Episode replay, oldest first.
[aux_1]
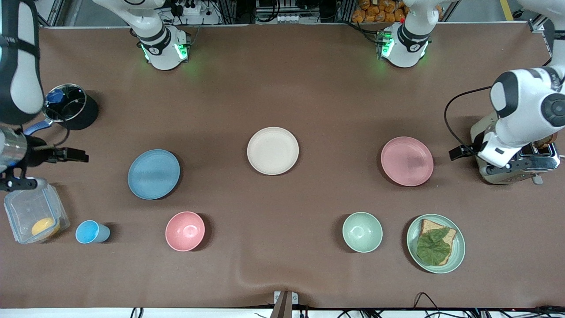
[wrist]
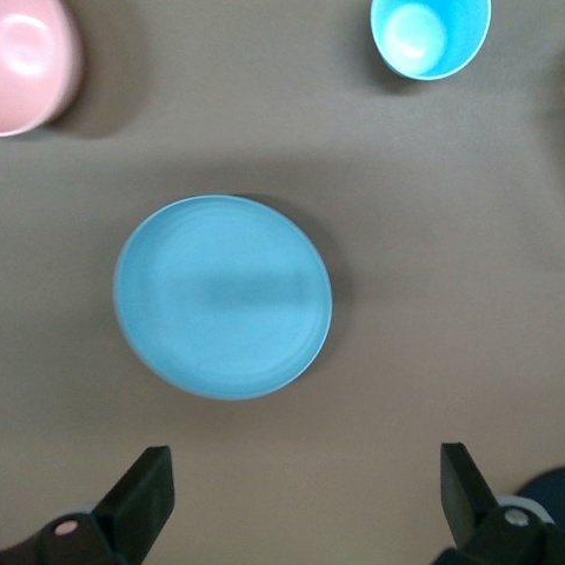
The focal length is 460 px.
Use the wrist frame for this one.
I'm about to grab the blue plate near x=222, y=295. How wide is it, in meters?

Somewhere near 0.206 metres.

